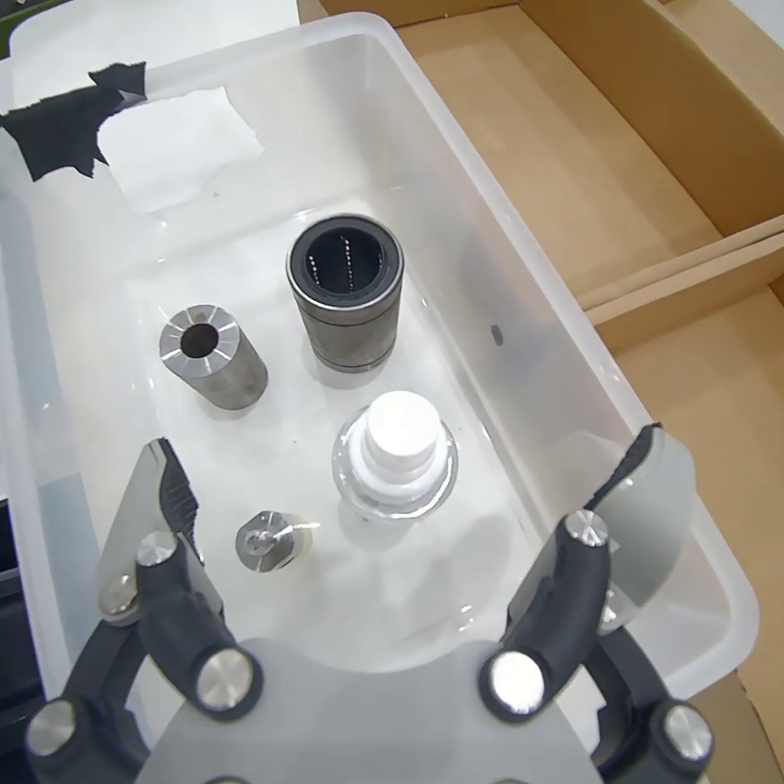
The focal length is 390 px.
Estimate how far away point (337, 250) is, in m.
0.183
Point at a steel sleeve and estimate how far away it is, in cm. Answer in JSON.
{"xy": [210, 354], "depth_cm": 17.9}
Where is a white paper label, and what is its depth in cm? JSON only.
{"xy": [180, 161], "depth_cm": 19.9}
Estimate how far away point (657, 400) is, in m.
0.223
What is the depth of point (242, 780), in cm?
4.7
